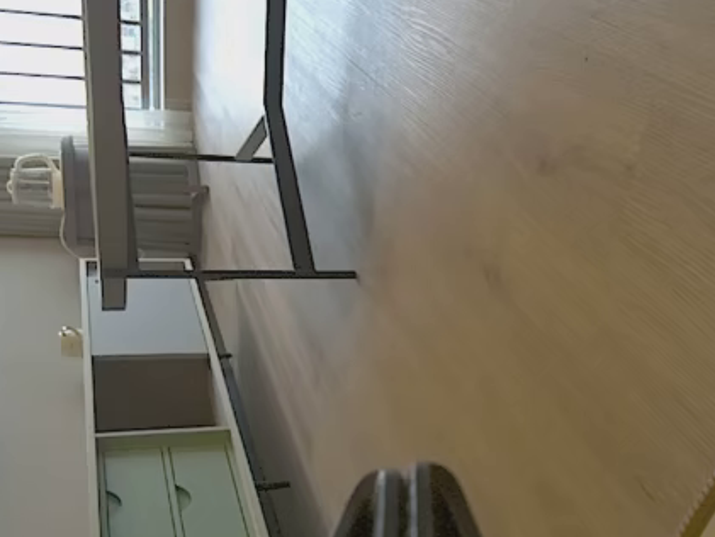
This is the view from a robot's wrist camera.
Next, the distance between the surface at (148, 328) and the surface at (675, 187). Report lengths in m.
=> 1.96
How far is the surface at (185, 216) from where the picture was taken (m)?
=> 3.72
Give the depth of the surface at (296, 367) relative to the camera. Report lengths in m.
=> 2.14
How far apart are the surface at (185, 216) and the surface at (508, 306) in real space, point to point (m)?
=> 2.84
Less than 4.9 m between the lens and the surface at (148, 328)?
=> Yes.
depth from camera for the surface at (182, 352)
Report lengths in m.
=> 2.37
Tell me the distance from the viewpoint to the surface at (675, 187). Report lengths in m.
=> 0.74
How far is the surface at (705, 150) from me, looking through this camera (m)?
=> 0.70
